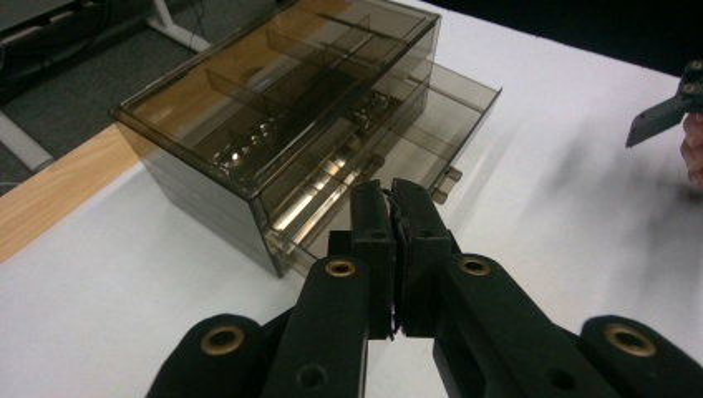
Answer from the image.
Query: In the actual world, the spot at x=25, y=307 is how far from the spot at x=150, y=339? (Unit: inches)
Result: 4.0
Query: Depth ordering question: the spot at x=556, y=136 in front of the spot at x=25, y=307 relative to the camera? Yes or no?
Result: no
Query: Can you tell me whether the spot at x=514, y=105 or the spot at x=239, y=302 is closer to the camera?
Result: spot at x=239, y=302
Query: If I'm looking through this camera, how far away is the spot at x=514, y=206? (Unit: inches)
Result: 12.3
